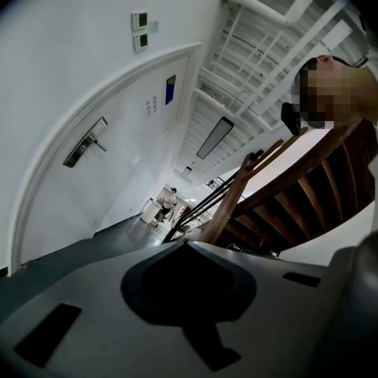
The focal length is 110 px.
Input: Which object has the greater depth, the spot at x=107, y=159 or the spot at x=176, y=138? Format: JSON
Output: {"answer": "spot at x=176, y=138"}
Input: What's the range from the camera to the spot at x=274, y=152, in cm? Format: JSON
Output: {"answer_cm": 107.5}
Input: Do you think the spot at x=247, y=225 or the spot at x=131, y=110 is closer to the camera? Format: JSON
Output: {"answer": "spot at x=131, y=110"}
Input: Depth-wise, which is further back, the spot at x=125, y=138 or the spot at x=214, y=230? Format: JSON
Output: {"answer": "spot at x=214, y=230"}
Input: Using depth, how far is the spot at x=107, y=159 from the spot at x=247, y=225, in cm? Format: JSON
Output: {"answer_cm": 167.2}
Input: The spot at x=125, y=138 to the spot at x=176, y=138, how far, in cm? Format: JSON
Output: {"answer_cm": 141.2}
